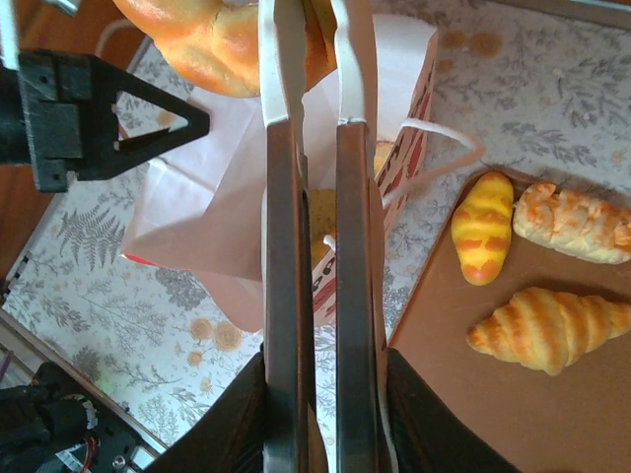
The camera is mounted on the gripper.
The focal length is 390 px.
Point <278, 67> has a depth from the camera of 10 centimeters.
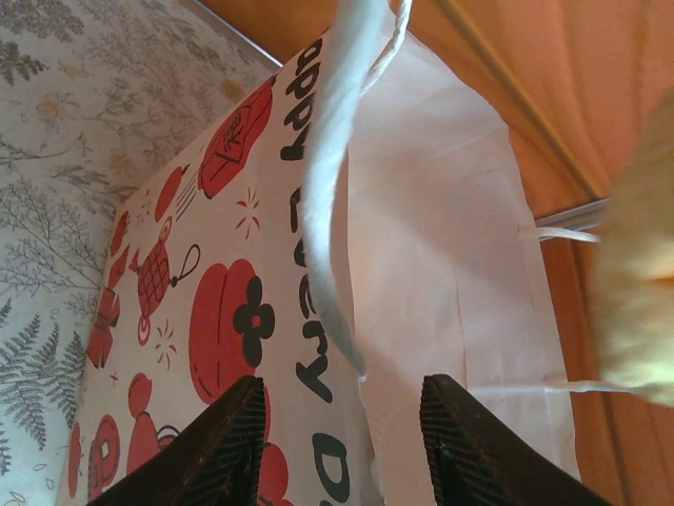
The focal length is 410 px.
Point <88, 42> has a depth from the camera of 34 centimeters.
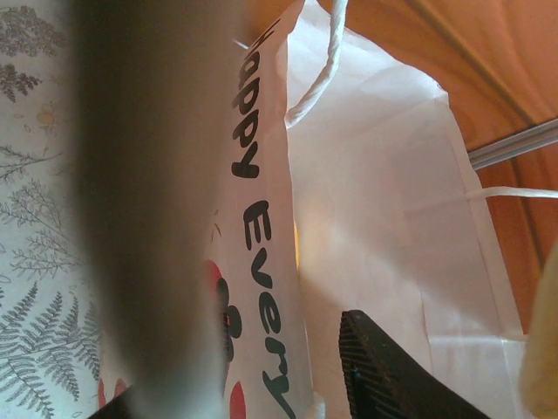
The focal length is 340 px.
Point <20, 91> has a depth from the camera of 29 centimeters.
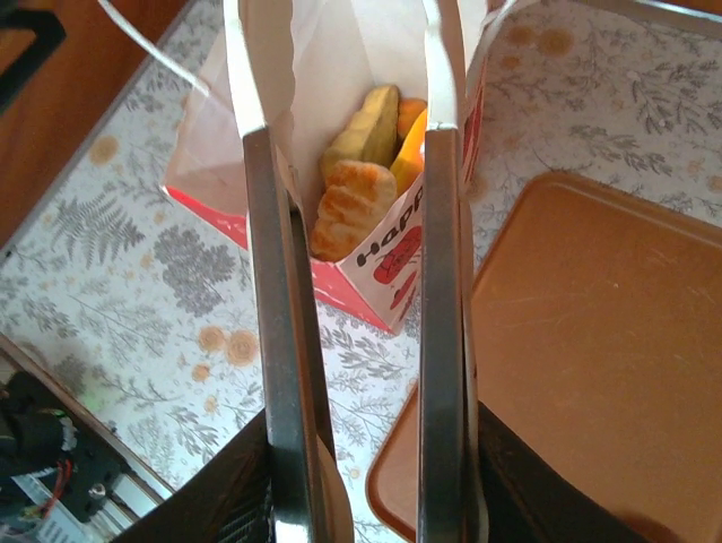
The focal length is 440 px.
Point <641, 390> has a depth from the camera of 38 centimeters.
